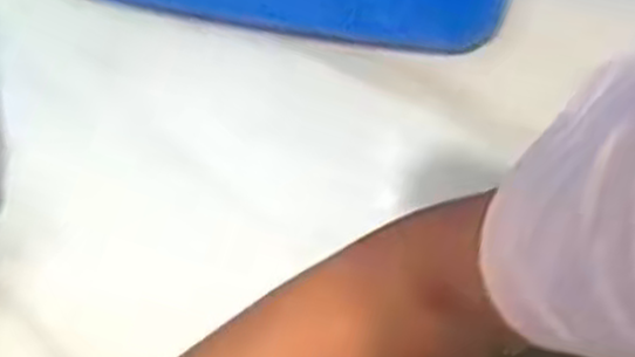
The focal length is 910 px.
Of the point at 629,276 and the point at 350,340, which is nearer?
the point at 629,276

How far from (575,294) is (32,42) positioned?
453 mm

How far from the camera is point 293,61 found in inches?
23.35

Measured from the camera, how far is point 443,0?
0.562 meters

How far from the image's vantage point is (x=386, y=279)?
15.81 inches

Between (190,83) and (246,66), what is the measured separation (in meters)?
0.039

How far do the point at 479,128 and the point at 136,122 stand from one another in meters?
0.223

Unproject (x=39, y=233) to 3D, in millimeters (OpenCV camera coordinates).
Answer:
(-174, 34, 575)

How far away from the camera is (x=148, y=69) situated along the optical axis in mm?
614

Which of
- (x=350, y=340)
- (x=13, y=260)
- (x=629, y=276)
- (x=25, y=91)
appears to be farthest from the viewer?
(x=25, y=91)

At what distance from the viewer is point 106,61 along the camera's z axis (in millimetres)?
627

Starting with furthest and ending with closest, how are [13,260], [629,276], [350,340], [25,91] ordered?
[25,91] → [13,260] → [350,340] → [629,276]

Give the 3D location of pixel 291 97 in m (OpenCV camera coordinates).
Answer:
(-0.017, -0.052, 0.586)

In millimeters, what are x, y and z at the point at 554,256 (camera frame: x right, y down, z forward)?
(82, 27, 314)

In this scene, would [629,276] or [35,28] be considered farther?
[35,28]

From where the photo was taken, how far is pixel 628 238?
0.900 feet

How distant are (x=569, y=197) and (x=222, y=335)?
19.4cm

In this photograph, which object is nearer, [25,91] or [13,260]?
[13,260]

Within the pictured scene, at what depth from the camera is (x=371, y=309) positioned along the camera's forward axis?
15.79 inches

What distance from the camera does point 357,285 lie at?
1.329ft

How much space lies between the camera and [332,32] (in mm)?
588

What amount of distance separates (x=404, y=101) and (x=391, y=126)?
19 millimetres

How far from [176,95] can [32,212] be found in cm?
11.8
